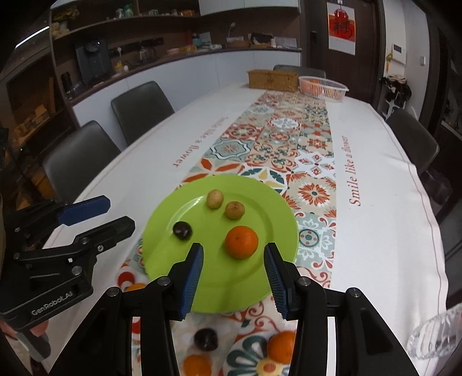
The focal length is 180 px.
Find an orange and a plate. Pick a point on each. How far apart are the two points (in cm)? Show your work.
Orange: at (241, 240), depth ≈ 20.4 cm
Plate: at (231, 283), depth ≈ 19.3 cm
Offset across the image ≈ 5.2 cm
Depth offset = 20.4 − 19.3 = 1.1 cm
Total distance = √(offset across the image² + depth offset²) = √(5.2² + 1.1²) = 5.3 cm
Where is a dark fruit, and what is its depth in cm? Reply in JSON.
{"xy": [206, 338], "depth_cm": 14.2}
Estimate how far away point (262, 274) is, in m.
0.193
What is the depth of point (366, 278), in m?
0.177
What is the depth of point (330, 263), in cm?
20.4
